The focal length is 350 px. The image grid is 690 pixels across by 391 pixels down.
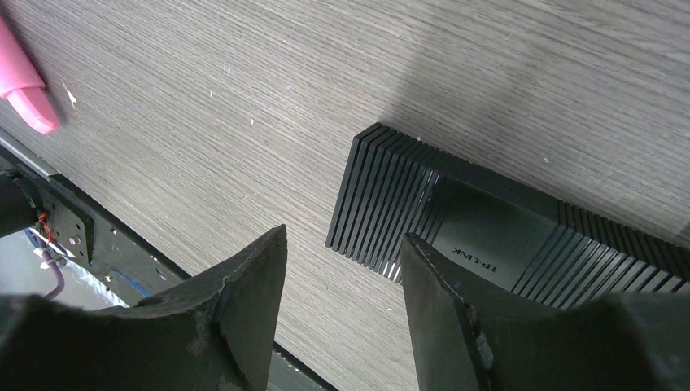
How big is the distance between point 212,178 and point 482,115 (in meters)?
0.186

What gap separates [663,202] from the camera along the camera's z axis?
13.6 centimetres

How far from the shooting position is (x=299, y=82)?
0.623 feet

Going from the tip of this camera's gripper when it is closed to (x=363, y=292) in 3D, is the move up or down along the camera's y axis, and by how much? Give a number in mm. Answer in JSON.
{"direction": "down", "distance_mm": 45}

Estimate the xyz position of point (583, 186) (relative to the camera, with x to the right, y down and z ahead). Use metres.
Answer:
(0.100, -0.004, 0.147)

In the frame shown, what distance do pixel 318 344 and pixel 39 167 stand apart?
35.7cm

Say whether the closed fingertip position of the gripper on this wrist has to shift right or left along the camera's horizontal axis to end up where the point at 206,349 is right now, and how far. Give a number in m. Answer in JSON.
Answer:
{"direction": "left", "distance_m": 0.024}

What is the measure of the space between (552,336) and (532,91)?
12.6 centimetres

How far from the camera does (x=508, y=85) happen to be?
0.145 metres

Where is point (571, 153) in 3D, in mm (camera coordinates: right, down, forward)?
(93, -18, 144)

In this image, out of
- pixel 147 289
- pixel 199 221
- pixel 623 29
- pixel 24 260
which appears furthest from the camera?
pixel 24 260

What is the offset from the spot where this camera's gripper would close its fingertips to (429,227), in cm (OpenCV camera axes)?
(4.0, -0.3, 0.7)

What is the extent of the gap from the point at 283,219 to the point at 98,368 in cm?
19.2

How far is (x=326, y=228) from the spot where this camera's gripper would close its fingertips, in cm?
7.2

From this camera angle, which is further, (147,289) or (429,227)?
(147,289)

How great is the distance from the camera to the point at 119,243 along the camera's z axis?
352 mm

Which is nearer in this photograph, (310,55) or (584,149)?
(584,149)

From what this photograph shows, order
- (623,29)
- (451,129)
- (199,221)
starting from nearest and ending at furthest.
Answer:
(623,29) < (451,129) < (199,221)

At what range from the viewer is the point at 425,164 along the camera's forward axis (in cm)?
15.0

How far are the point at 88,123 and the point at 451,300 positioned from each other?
342 mm

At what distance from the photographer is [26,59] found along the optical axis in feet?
0.971

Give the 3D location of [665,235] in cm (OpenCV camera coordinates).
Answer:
(12.8, 1.6, 14.0)

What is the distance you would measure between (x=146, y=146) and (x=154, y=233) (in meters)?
0.087

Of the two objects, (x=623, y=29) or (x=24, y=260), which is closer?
(x=623, y=29)

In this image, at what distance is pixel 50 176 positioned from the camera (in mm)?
371

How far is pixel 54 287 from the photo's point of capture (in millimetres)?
487

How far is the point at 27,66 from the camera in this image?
11.51 inches
